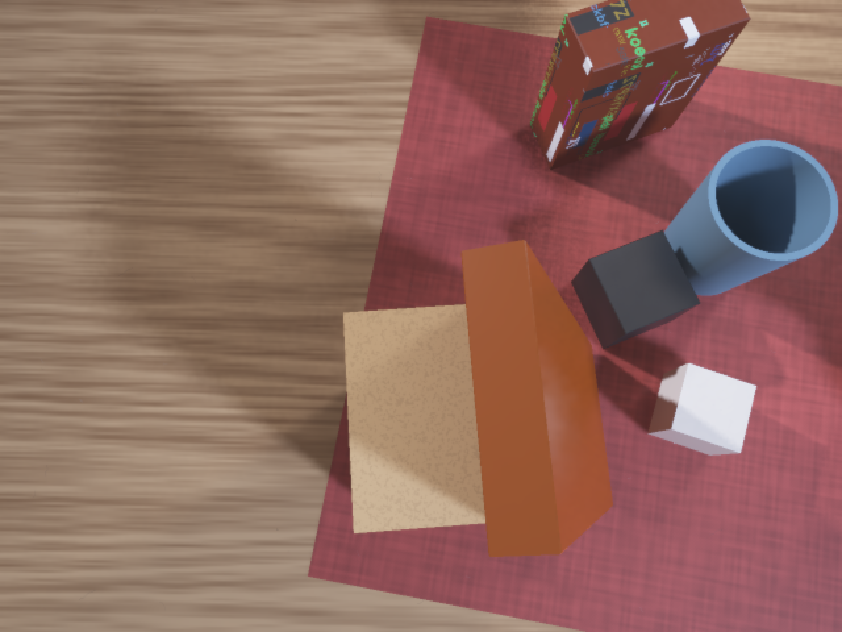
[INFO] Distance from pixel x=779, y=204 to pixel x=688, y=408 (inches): 5.3
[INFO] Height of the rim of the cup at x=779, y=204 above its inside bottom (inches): 3.4
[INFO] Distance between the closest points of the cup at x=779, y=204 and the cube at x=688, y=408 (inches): 2.2
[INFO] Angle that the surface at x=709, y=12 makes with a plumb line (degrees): 90
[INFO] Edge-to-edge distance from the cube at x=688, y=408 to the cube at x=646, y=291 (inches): 1.1
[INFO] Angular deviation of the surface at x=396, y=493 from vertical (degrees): 90
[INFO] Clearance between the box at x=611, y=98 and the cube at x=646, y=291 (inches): 3.0
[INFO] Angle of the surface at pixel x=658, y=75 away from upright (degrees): 0
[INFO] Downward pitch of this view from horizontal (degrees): 77
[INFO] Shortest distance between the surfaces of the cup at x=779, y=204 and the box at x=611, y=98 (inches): 2.2
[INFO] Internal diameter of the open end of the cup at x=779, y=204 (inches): 2.4
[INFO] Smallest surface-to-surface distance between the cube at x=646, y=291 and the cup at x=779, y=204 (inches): 0.4
